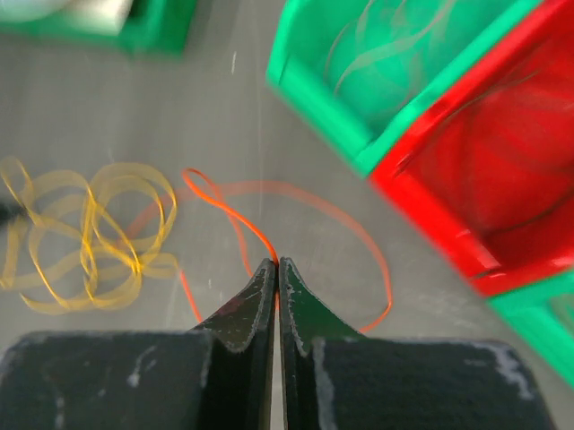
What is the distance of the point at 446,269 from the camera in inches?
11.06

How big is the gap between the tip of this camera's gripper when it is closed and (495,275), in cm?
16.2

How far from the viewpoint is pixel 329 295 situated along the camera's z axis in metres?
0.303

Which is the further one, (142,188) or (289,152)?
(142,188)

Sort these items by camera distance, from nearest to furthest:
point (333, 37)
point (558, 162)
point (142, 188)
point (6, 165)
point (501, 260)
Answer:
point (501, 260), point (558, 162), point (333, 37), point (142, 188), point (6, 165)

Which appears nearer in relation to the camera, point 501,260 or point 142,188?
point 501,260

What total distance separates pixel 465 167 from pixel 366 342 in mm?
283

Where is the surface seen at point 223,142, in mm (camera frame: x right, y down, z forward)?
(-59, -71, 331)

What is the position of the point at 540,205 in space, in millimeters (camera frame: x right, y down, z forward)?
(192, -9, 263)

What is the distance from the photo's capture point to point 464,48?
0.901 feet

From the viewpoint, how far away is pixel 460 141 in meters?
0.278

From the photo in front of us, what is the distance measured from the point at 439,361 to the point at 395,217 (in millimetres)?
271

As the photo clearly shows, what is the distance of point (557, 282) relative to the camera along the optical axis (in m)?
0.199

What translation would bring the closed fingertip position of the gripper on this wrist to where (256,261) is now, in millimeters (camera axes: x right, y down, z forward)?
(-23, 19, 171)

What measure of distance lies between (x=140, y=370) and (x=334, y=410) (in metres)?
0.017

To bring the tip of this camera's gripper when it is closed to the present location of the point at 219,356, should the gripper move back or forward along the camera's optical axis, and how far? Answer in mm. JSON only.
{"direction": "back", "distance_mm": 116}

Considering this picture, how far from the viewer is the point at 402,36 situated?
288 millimetres

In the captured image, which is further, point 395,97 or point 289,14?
point 395,97

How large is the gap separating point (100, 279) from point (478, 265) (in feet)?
1.134

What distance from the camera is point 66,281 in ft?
1.212

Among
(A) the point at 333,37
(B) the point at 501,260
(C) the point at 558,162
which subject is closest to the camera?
(B) the point at 501,260

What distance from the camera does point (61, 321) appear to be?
1.214 ft

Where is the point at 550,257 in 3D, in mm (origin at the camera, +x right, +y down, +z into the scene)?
(150, 23, 198)

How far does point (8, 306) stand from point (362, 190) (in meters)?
0.405

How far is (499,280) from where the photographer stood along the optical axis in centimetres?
22.8

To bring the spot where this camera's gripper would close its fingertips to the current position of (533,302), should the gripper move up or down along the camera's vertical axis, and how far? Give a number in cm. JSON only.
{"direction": "down", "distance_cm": 3.3}

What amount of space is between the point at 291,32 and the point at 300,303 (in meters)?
0.225
